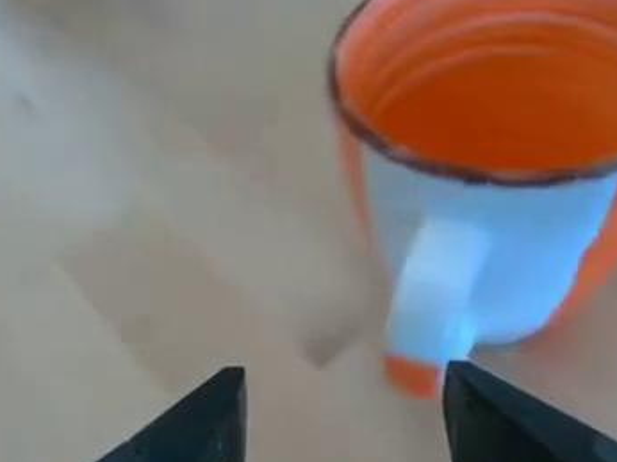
Is the statement 'the orange mug seen at 528,81 is to the left of the gripper, as the camera sees it' true or false? Answer: false
After turning the printed photo 180 degrees, which side of the white handle seen at 428,330 is the orange mug seen at 528,81 on, right or left? Answer: left
If the white handle seen at 428,330 were pushed directly away from the centre of the photo, which way would it move in the image, left or right? Answer: right
